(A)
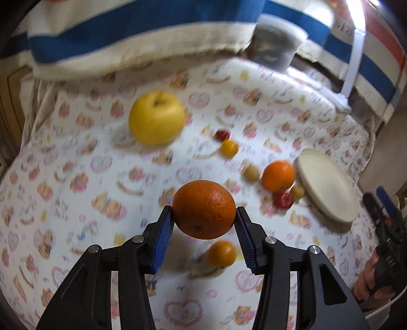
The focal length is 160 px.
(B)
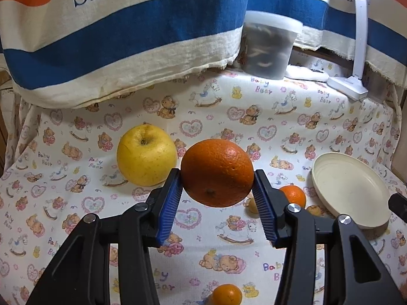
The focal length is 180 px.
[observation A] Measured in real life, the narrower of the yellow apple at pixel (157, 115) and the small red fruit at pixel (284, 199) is the small red fruit.
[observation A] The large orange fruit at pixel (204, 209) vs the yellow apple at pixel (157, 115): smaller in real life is the large orange fruit.
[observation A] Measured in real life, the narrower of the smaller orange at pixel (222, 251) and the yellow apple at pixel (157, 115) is the smaller orange.
